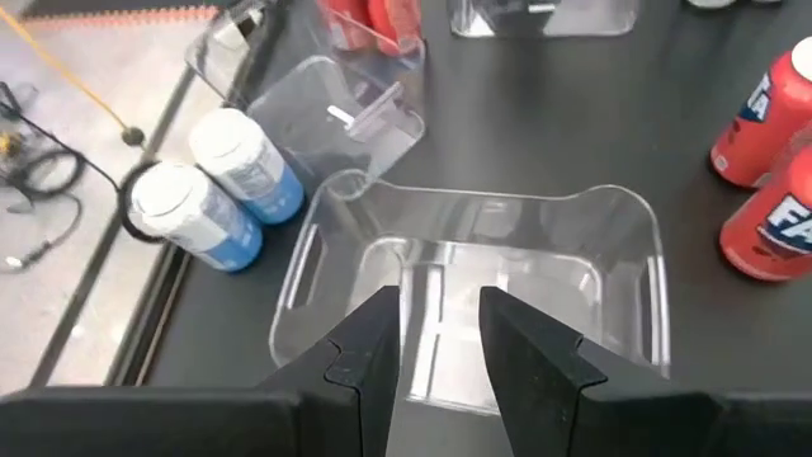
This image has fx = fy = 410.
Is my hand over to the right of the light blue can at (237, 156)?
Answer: yes
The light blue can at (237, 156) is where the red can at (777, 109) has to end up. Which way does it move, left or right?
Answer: left
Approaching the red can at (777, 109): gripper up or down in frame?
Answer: up
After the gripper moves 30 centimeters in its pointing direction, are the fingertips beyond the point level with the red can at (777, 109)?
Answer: yes
